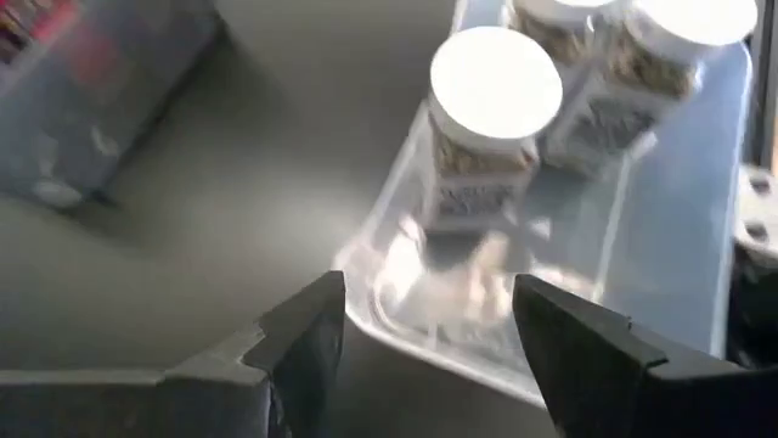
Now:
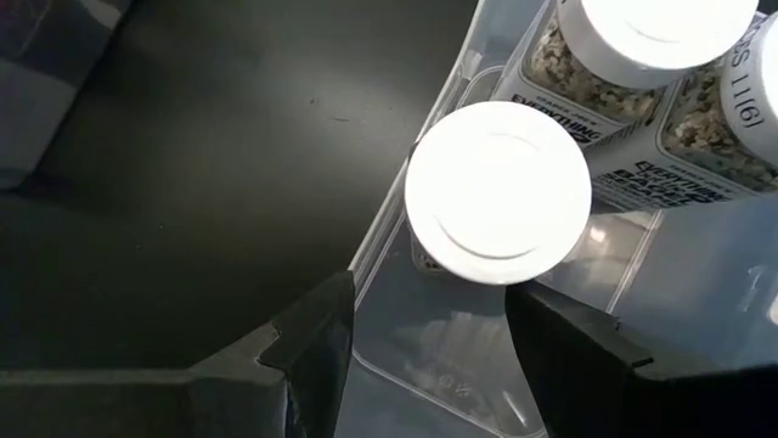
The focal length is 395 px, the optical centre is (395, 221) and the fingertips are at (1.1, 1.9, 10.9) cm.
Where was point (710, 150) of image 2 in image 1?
[634, 73]
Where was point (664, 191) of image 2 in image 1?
[615, 128]
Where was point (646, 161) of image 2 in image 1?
[596, 99]
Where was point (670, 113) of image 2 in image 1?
[602, 59]
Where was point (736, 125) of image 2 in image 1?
[639, 37]
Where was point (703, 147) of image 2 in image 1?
[629, 73]
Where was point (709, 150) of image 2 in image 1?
[633, 74]
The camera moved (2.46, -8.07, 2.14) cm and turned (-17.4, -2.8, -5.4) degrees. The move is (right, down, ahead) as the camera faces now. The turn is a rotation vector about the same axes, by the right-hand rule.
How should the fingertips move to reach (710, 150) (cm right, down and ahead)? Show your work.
Same point in image 1: (634, 73)
Lens distortion: small
With the camera's turn undone = (634, 73) rotated by (17.4, 2.8, 5.4) degrees = (730, -64)
Shift in y = -64 - 150 = -214 px
Pixels from centre = -64 - 221 = -285 px
Depth = (focal length × move down - pixels from centre × move ahead) / shift = (395 × (-8.07) - (-285) × 2.14) / (-214) = (-3187.65 - (-609.9)) / (-214) = -2577.75 / (-214) = 12.0 cm
Right of the camera ≈ 9.7 cm
Down from the camera ≈ -2.2 cm
From the fingertips = (right, down, depth) - fingertips = (9.7, -2.2, 12.0) - (1.1, 1.9, 10.9) = (8.6, -4.1, 1.1) cm
Between the fingers? no
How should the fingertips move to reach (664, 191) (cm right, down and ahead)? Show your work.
Same point in image 1: (615, 128)
Lens distortion: small
With the camera's turn undone = (615, 128) rotated by (17.4, 2.8, 5.4) degrees = (686, 9)
Shift in y = 9 - 191 = -182 px
Pixels from centre = 9 - 221 = -212 px
Depth = (focal length × move down - pixels from centre × move ahead) / shift = (395 × (-8.07) - (-212) × 2.14) / (-182) = (-3187.65 - (-453.68)) / (-182) = -2733.97 / (-182) = 15.0 cm
Right of the camera = (x - centre x) × depth / focal length = (664 - 395) × 15.0 / 395 = 10.2 cm
Down from the camera = (y - centre y) × depth / focal length = (191 - 221) × 15.0 / 395 = -1.1 cm
From the fingertips = (right, down, depth) - fingertips = (10.2, -1.1, 15.0) - (1.1, 1.9, 10.9) = (9.1, -3.0, 4.1) cm
Between the fingers? no
